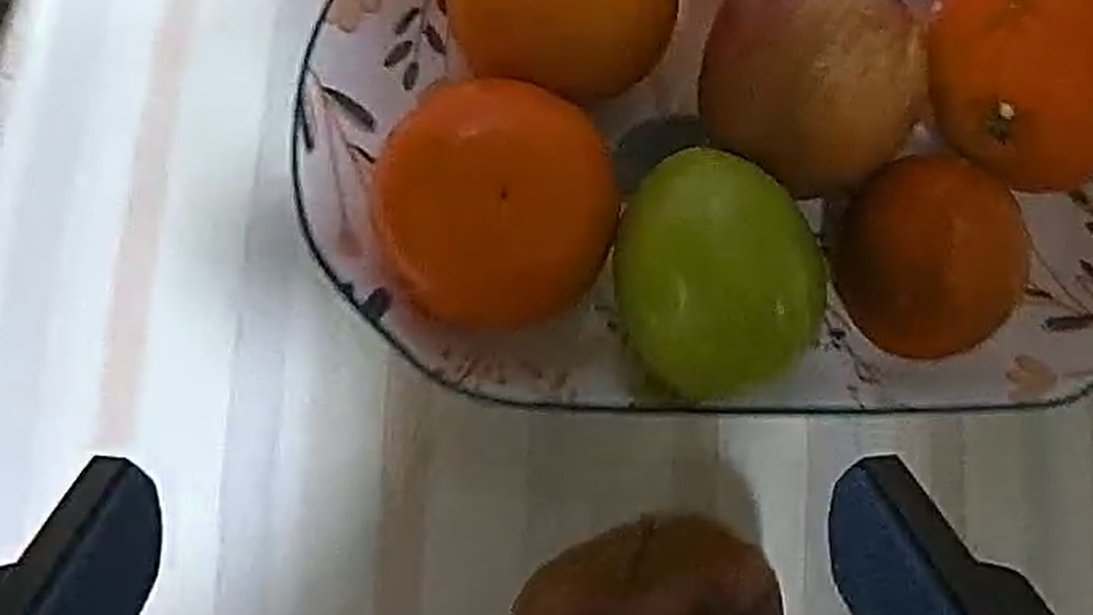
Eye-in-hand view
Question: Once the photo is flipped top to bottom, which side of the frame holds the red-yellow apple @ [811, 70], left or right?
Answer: Right.

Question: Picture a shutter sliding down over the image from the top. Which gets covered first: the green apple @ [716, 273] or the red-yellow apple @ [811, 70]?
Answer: The red-yellow apple.

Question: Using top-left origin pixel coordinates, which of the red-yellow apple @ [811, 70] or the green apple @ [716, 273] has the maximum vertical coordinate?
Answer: The green apple.

